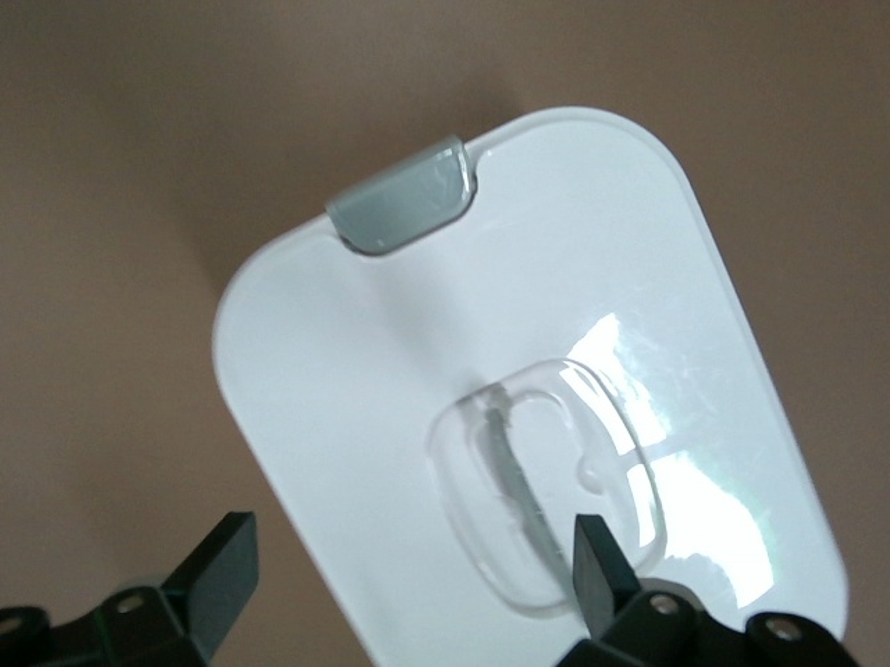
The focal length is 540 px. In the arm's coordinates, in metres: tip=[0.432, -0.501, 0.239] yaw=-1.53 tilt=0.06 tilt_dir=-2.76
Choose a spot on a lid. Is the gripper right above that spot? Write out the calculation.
Lid: at (447, 388)
Spot straight below the gripper: (423, 443)
Gap right in the picture ≈ 0.011 m
Gap up in the picture ≈ 0.027 m
Picture right, in the arm's axes = (cos(yaw), sin(yaw)) = (cos(-1.53), sin(-1.53)) = (0.041, -0.999)
Picture up, in the arm's axes = (-sin(yaw), cos(yaw)) = (0.999, 0.041)
Move = gap right × picture right + gap up × picture up = 0.011 × (0.041, -0.999) + 0.027 × (0.999, 0.041) = (0.027, -0.010) m
Goal = tip + move = (0.432, -0.501) + (0.027, -0.010) = (0.459, -0.511) m
Distance to move = √(0.027² + (-0.010)²) = 0.029 m
Lined up (within 0.02 m)? 0.029 ≥ 0.02, so no
